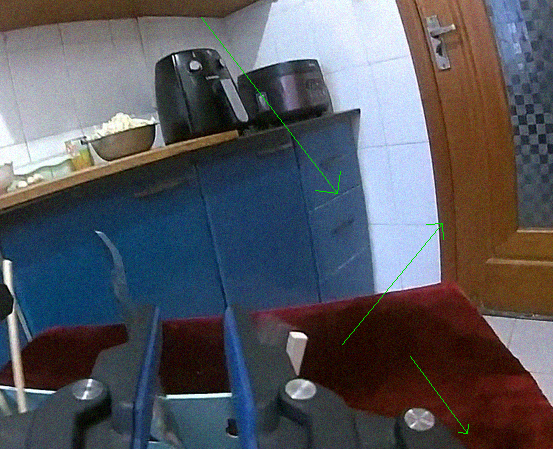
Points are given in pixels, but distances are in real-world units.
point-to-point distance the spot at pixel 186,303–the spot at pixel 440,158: 96.6 cm.
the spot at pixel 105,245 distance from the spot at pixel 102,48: 84.7 cm.
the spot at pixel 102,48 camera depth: 118.1 cm.
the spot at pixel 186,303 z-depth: 87.2 cm.
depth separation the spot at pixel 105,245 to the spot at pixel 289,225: 43.8 cm.
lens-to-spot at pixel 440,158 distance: 128.7 cm.
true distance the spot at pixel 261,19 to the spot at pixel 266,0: 8.4 cm.
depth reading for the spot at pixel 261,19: 150.7 cm.
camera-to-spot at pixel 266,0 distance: 145.4 cm.
